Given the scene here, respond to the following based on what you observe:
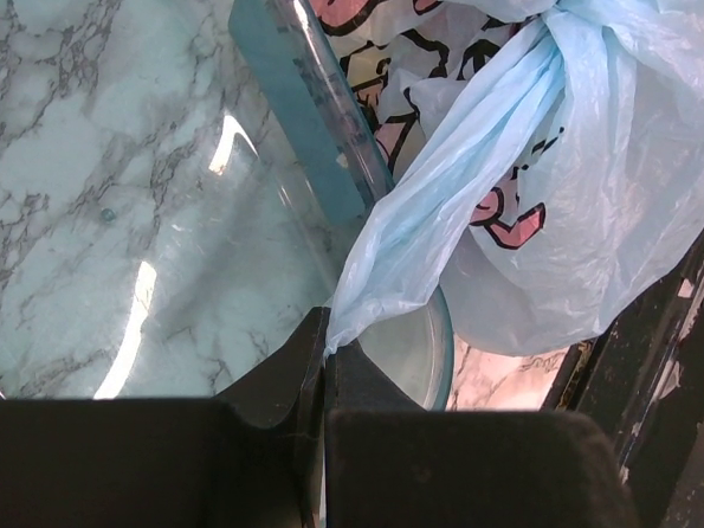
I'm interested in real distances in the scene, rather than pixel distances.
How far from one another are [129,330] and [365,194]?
155mm

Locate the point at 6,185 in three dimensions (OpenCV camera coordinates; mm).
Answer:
(-183, -42, 241)

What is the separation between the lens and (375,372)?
93 mm

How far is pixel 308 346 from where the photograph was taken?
10.9 cm

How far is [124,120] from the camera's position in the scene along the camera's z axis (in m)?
0.259

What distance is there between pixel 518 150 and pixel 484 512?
138mm

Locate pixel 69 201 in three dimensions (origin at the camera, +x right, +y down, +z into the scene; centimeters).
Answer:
(-15.5, -3.4, 25.0)

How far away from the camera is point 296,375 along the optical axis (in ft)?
0.298

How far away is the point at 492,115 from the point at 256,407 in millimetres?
116

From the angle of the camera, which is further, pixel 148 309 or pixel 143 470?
pixel 148 309

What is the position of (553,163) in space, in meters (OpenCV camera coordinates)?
(0.067, -0.033, 0.154)

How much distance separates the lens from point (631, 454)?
1.211 ft

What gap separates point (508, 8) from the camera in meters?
0.158

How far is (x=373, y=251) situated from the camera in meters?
0.131

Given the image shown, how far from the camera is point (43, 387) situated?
24.6 centimetres

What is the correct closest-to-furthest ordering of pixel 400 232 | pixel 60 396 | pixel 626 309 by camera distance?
pixel 400 232, pixel 60 396, pixel 626 309

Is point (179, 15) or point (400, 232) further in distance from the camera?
point (179, 15)

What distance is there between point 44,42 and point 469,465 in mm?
308

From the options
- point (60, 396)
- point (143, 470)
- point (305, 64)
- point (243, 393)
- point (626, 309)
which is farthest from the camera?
point (626, 309)

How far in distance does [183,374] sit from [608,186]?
23.5cm

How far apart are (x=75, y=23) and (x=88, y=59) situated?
0.067 feet

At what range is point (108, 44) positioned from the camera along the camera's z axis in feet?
0.840
